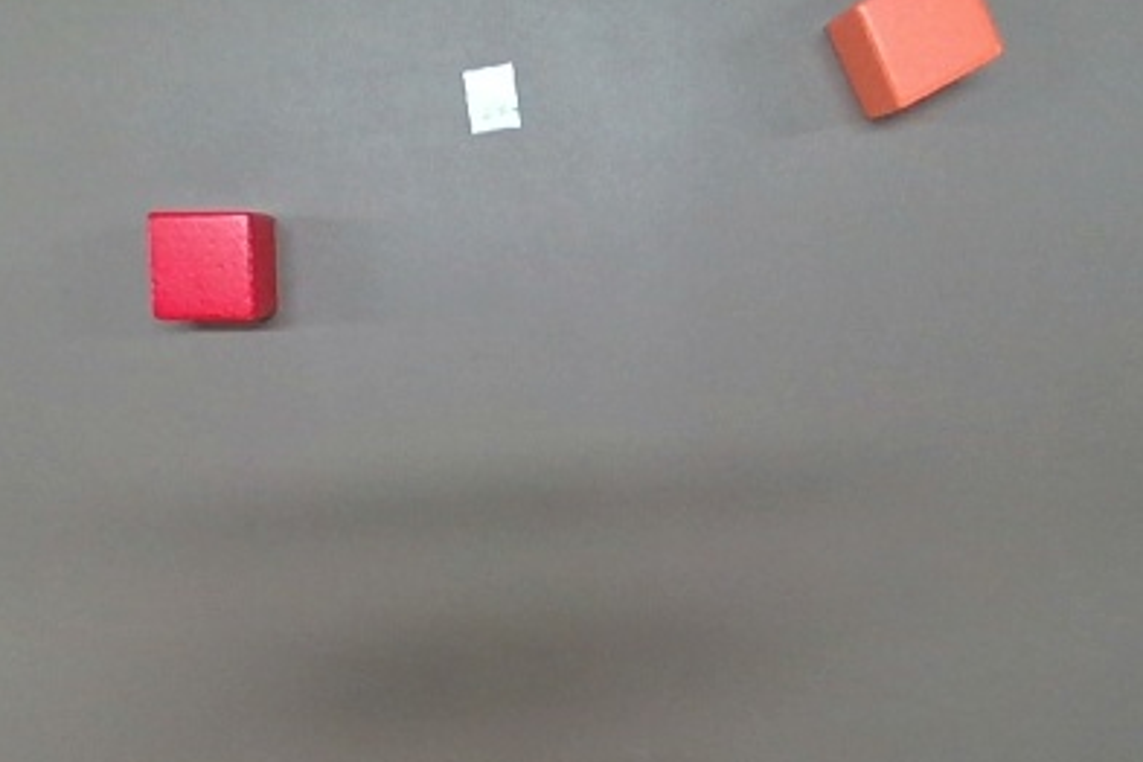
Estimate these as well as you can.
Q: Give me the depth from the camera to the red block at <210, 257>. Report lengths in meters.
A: 0.52 m
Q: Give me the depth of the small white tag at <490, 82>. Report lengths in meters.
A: 0.54 m
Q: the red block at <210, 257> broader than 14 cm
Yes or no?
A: no
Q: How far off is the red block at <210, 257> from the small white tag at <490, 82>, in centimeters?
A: 16 cm
